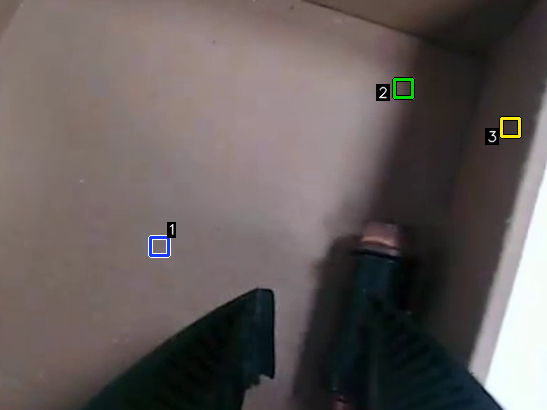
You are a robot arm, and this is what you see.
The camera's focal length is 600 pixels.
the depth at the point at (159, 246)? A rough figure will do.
About 16cm
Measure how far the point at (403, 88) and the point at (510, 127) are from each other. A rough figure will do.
About 5cm
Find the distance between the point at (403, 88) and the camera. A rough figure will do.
About 17cm
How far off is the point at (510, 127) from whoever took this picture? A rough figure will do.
About 13cm
